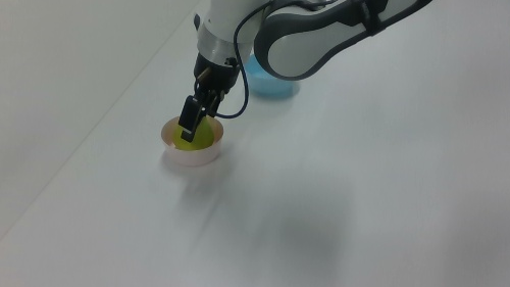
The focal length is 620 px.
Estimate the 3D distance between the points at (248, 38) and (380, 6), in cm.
21.7
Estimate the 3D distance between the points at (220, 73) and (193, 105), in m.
0.070
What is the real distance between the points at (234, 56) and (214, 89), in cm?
7.4
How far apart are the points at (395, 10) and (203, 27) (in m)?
0.294
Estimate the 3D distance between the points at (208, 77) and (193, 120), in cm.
7.5
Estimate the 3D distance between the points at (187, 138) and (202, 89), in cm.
9.8
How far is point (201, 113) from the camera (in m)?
1.047
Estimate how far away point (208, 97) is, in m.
1.035
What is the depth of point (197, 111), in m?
1.012
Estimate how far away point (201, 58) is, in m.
0.999
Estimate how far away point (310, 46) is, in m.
0.837
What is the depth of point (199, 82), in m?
1.020
